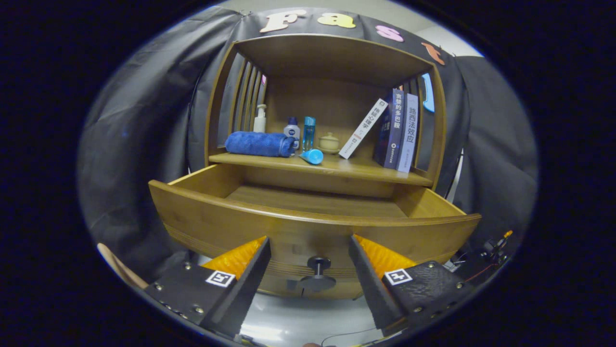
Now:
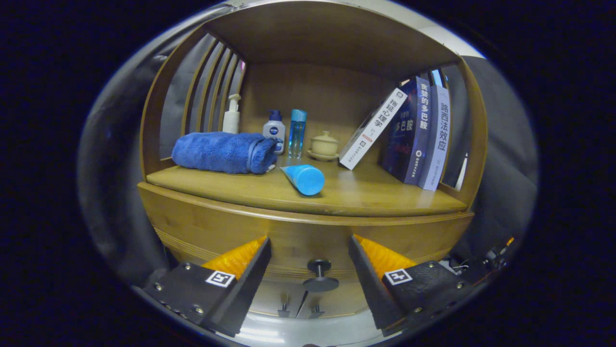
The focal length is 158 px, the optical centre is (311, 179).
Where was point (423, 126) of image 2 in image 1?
[397, 126]
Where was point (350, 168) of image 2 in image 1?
[346, 158]
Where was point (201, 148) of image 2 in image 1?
[249, 140]
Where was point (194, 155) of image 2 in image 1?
[244, 145]
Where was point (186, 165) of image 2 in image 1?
[236, 151]
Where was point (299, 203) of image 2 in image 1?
[309, 167]
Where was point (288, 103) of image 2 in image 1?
[302, 111]
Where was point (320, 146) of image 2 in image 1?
[325, 143]
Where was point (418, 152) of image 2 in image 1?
[393, 144]
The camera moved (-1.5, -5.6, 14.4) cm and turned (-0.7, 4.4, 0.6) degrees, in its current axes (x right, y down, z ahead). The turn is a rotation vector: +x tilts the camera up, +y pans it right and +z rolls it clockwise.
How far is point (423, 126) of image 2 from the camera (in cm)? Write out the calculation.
Same point in image 1: (397, 126)
Lens distortion: too large to triangulate
Depth ~ 22.9 cm
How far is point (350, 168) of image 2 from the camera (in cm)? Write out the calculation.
Same point in image 1: (346, 158)
Lens distortion: small
Without the rotation = (346, 158) rotated by (0.7, -4.4, -0.6) degrees = (333, 156)
Disparity in x = 333 - 350 = -17 px
Pixels from centre = 333 - 311 = 22 px
Depth = (focal length * move right - pixels from centre * move ahead) / disparity = (158 * (-1.5) - 22 * 14.4) / (-17) = (-237 - 316.8) / (-17) = -553.8 / (-17) = 32.6 cm
